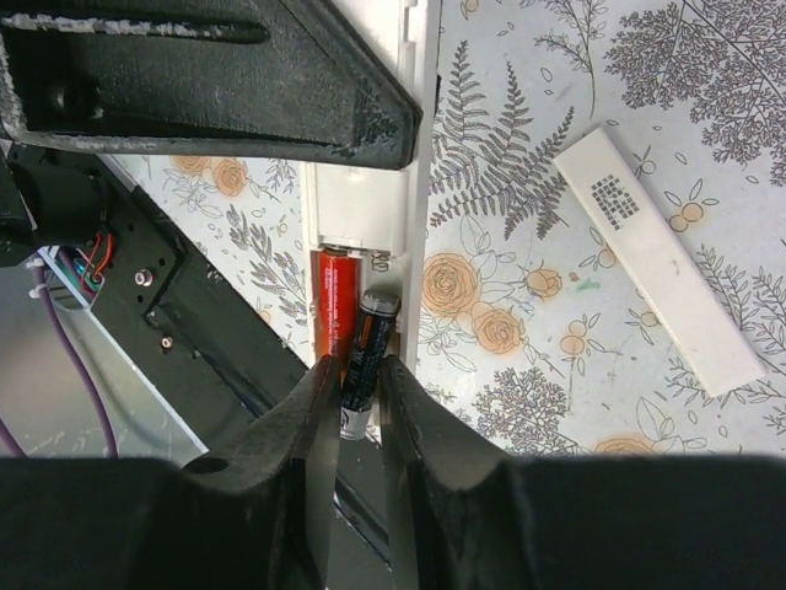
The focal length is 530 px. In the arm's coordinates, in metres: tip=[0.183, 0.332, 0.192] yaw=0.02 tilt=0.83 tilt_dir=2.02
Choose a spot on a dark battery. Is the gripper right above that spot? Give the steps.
Dark battery: at (371, 336)
Going straight down, the gripper lands at: (359, 366)
Gap right in the picture: about 0.007 m
Gap up in the picture: about 0.011 m
Picture right, in the arm's axes = (cos(yaw), sin(yaw)) = (cos(0.02), sin(0.02)) = (1.000, 0.020)
Picture up, in the arm's axes = (-sin(yaw), cos(yaw)) = (-0.020, 1.000)
Move = gap right * picture right + gap up * picture up = 0.007 * (1.000, 0.020) + 0.011 * (-0.020, 1.000) = (0.007, 0.011) m
New position = tip + move = (0.183, 0.332) + (0.007, 0.011) = (0.190, 0.343) m
Length of the move = sqrt(0.007^2 + 0.011^2) = 0.013 m
Lined up (within 0.02 m)? 0.013 < 0.02, so yes
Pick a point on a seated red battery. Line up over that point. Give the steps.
Seated red battery: at (334, 301)
Going straight down, the gripper lands at: (359, 366)
Gap right in the picture: about -0.003 m
Gap up in the picture: about 0.019 m
Picture right, in the arm's axes = (cos(yaw), sin(yaw)) = (cos(0.02), sin(0.02)) = (1.000, 0.020)
Picture up, in the arm's axes = (-sin(yaw), cos(yaw)) = (-0.020, 1.000)
Move = gap right * picture right + gap up * picture up = -0.003 * (1.000, 0.020) + 0.019 * (-0.020, 1.000) = (-0.003, 0.019) m
New position = tip + move = (0.183, 0.332) + (-0.003, 0.019) = (0.180, 0.351) m
Length of the move = sqrt((-0.003)^2 + 0.019^2) = 0.019 m
Already lined up (within 0.02 m)? 0.019 < 0.02, so yes
